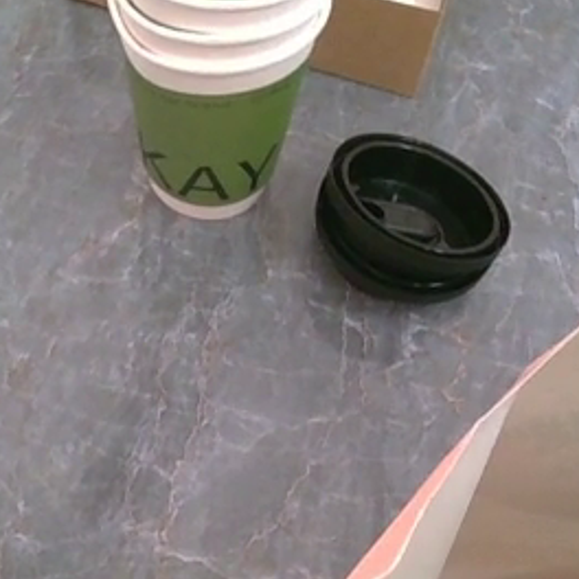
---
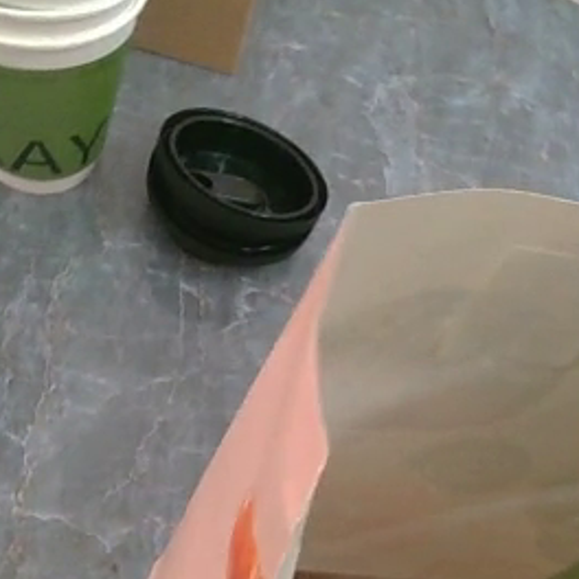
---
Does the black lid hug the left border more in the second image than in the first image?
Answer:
yes
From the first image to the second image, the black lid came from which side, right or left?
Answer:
right
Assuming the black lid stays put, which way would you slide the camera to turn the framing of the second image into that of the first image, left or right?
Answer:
left
